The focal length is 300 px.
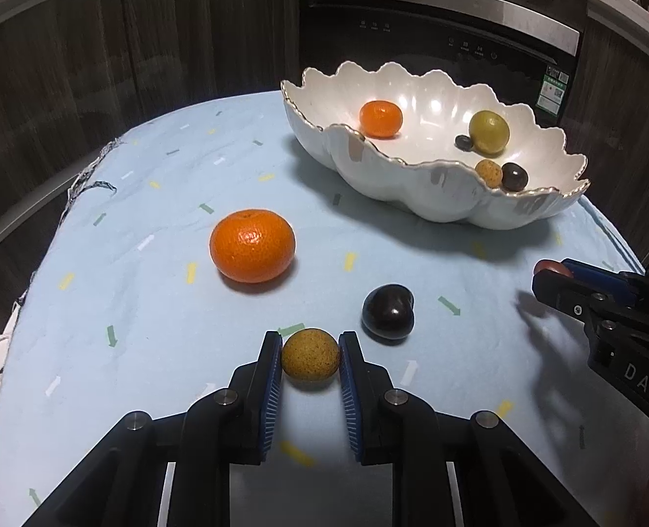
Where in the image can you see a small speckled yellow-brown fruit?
(311, 361)

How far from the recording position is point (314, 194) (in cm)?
22.9

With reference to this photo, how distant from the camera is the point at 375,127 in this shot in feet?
0.91

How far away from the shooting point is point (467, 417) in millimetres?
119

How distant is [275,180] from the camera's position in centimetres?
24.0

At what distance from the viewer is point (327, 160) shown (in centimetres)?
20.4

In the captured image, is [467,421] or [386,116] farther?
[386,116]

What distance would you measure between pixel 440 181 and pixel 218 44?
587 mm

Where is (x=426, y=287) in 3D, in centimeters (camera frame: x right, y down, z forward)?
(6.1, 1.4, 17.3)

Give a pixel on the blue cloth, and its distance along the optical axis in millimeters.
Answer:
(156,274), 167 millimeters

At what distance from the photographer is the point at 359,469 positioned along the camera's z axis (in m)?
0.10

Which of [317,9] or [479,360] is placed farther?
[317,9]

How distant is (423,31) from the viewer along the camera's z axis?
421 millimetres

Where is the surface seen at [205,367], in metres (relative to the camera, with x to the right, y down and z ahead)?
(-0.057, 0.051, 0.132)

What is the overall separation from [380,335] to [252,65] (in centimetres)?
67.7

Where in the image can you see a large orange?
(252,252)

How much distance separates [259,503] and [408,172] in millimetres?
174

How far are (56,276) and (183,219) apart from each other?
109mm

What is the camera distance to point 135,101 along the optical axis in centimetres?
41.1

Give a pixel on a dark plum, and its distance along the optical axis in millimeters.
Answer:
[387, 313], 137 millimeters

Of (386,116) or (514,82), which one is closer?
(386,116)
